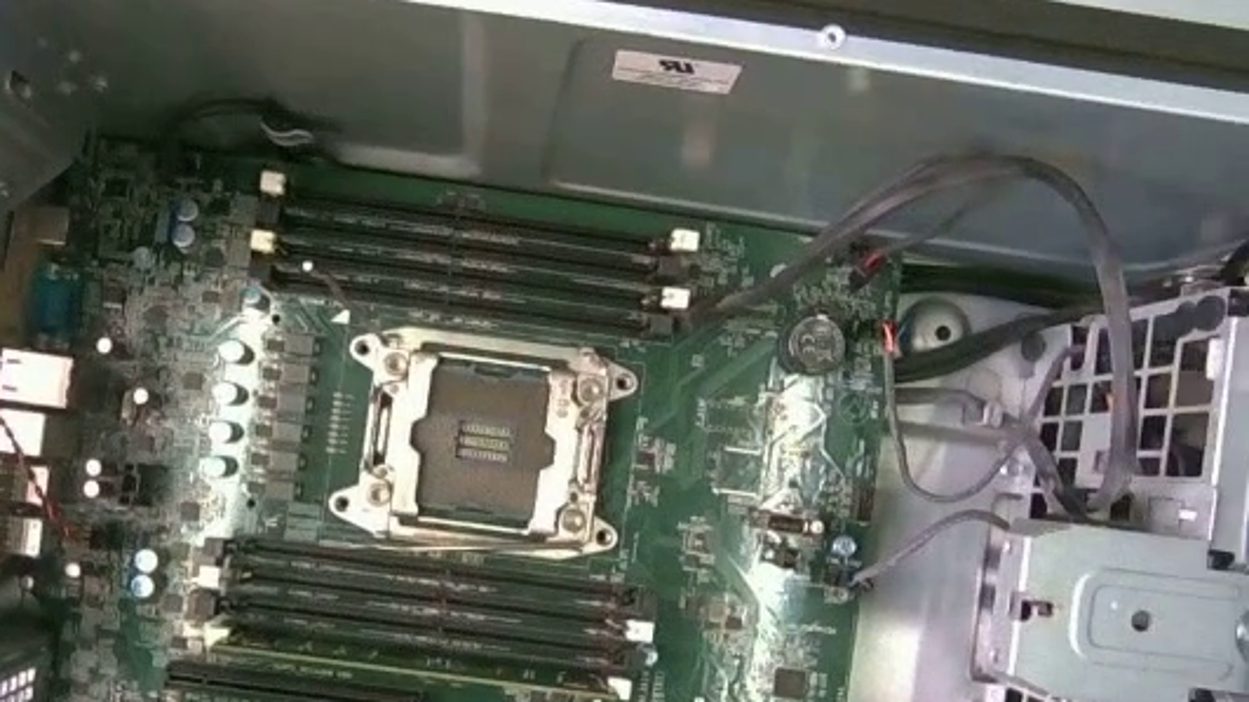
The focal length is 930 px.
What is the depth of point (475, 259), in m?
0.332
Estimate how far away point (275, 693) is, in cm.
32.1
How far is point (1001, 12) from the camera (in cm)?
18.9
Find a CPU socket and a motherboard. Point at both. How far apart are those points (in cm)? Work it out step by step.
CPU socket: at (484, 423), depth ≈ 33.1 cm
Motherboard: at (400, 463), depth ≈ 32.7 cm
Offset across the image ≈ 3.3 cm
Depth offset = 33.1 - 32.7 = 0.4 cm
Distance = sqrt(offset across the image^2 + depth offset^2) = sqrt(3.3^2 + 0.4^2) = 3.3 cm
